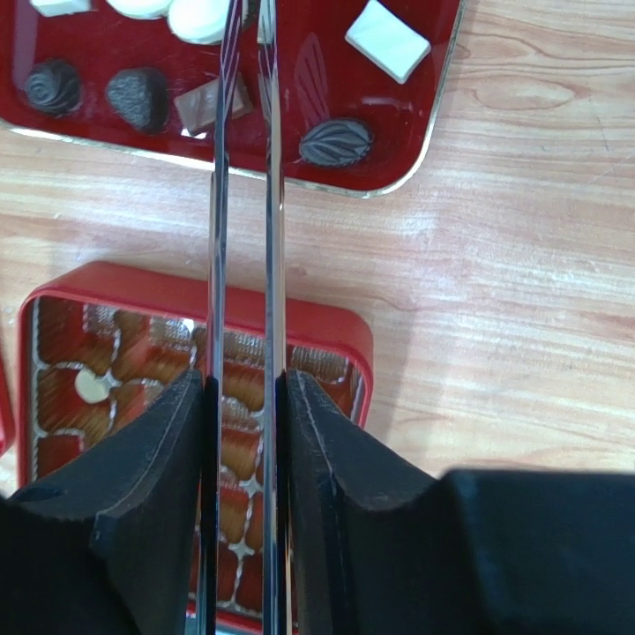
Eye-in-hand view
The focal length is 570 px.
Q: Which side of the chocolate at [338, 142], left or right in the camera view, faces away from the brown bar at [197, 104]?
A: right
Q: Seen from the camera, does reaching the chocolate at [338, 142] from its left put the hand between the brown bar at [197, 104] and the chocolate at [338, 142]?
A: yes
